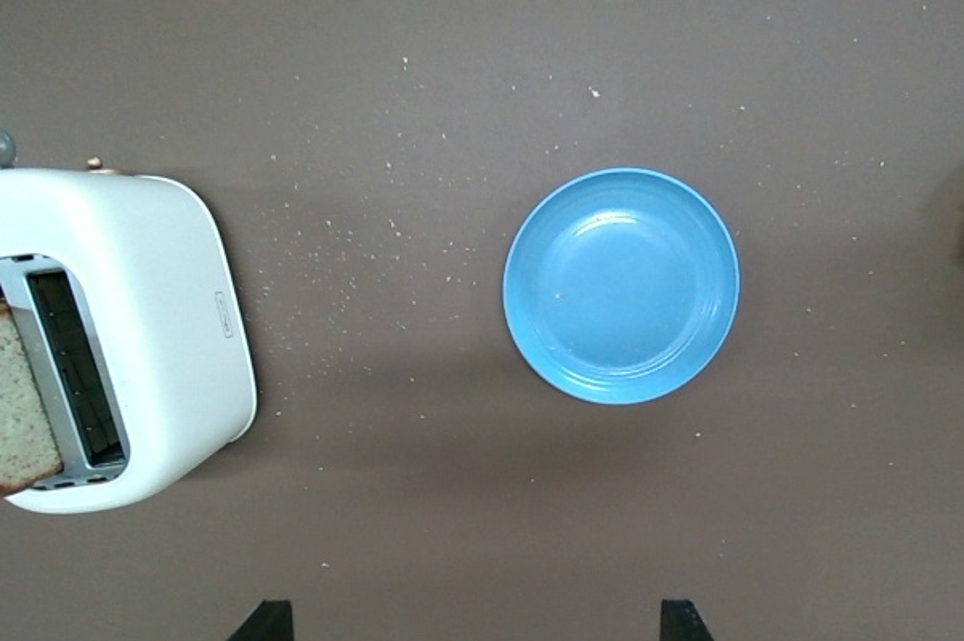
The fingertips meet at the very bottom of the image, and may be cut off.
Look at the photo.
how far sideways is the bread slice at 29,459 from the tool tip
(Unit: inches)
Estimate: 11.5 in to the left.
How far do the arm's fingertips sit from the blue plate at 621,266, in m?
Approximately 0.412 m.
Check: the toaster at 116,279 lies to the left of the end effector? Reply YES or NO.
YES
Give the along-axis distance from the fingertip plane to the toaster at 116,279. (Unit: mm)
226 mm forward.
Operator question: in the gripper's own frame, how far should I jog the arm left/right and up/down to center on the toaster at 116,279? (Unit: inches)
In the gripper frame, pointing the fingers straight at the toaster at 116,279 calls for a shift of 9.4 in to the left and 4.1 in up.
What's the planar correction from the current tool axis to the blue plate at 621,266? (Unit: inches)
It's 3.8 in to the right and 4.9 in up in the gripper's frame.
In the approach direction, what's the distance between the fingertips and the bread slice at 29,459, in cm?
21.7 cm.
